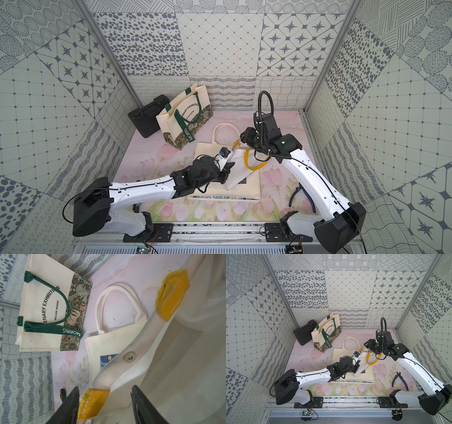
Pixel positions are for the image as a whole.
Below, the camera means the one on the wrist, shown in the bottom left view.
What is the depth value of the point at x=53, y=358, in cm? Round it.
66
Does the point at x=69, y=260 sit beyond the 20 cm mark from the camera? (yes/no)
Yes.
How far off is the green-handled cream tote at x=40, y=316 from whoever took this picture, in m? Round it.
0.36
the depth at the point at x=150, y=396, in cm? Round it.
30
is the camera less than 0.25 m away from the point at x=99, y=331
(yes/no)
No.
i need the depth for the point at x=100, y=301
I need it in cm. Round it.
41
